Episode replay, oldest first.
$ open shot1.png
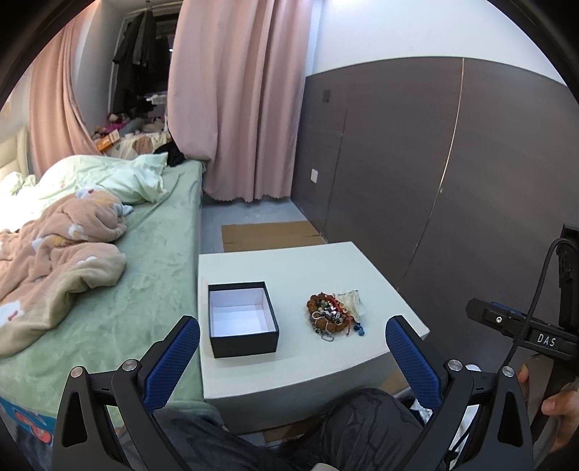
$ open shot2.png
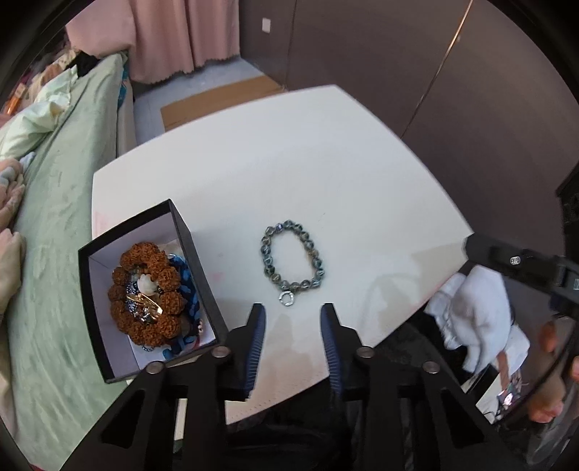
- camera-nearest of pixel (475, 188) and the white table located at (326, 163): white table located at (326, 163)
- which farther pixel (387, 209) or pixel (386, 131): pixel (386, 131)
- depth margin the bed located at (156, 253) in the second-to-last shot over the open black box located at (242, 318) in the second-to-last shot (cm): 12.1
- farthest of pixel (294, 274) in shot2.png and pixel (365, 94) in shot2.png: pixel (365, 94) in shot2.png
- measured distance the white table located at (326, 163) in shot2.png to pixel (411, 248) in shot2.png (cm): 13.8
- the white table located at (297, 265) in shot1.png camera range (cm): 54.7
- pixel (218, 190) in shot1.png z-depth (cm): 172.5
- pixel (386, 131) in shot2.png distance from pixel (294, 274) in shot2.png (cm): 26.1
